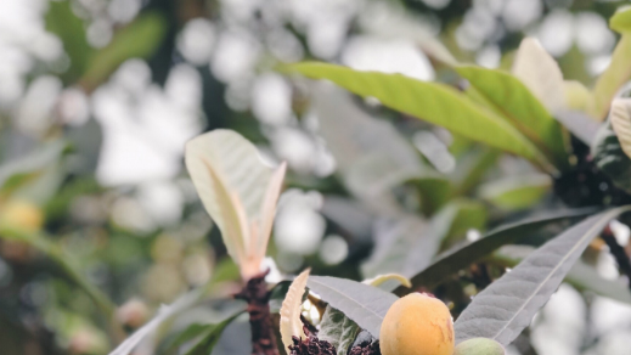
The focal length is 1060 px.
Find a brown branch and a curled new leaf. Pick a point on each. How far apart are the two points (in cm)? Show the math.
Brown branch: at (270, 349), depth ≈ 49.1 cm
Curled new leaf: at (236, 193), depth ≈ 51.3 cm
Difference across the image ≈ 7.7 cm
Depth difference = 51.3 - 49.1 = 2.2 cm
Total distance = sqrt(difference across the image^2 + depth difference^2) = sqrt(7.7^2 + 2.2^2) = 8.0 cm
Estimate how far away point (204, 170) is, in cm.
51.4
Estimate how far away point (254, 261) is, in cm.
50.3
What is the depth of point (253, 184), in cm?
52.8
